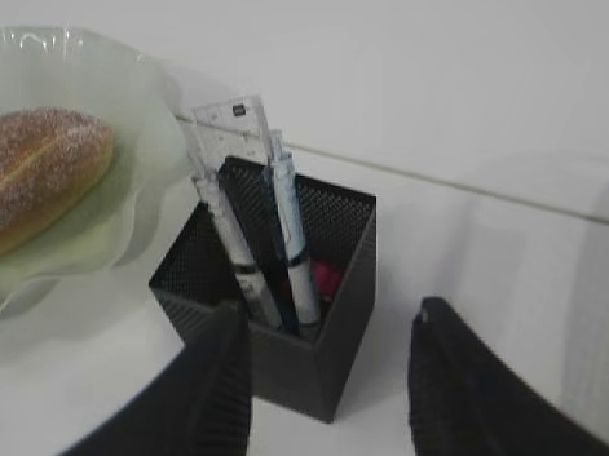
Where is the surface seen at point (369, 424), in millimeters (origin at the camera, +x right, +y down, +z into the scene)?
(32, 98, 324)

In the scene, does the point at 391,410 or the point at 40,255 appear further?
the point at 40,255

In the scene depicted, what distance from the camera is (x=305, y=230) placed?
314 millimetres

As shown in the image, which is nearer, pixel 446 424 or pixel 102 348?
pixel 446 424

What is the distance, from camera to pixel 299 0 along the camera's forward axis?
507 mm

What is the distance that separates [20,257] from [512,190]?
0.990ft

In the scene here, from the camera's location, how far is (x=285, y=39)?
484 millimetres

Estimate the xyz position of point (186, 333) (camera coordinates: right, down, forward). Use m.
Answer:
(-0.052, 0.046, 0.287)

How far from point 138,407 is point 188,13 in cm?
47.2

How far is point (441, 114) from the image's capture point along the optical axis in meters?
0.431

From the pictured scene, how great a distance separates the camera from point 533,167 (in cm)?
40.0

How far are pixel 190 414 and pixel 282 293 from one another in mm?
250

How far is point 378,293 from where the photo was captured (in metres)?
0.362

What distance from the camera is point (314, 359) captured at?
0.247 meters

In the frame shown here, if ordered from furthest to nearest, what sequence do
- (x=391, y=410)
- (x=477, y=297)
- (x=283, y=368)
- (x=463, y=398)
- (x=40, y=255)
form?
(x=40, y=255)
(x=477, y=297)
(x=391, y=410)
(x=283, y=368)
(x=463, y=398)

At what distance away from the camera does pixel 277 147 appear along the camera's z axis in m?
0.265

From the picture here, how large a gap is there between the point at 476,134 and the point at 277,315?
20.1cm

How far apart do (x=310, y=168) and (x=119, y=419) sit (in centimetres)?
33.8

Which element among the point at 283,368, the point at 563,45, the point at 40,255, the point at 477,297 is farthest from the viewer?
the point at 563,45

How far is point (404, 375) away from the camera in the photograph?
33.6 centimetres

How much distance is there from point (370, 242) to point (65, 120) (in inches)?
8.26

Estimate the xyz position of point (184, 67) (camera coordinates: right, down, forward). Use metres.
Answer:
(-0.090, -0.121, 0.476)

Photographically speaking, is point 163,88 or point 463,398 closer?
point 463,398
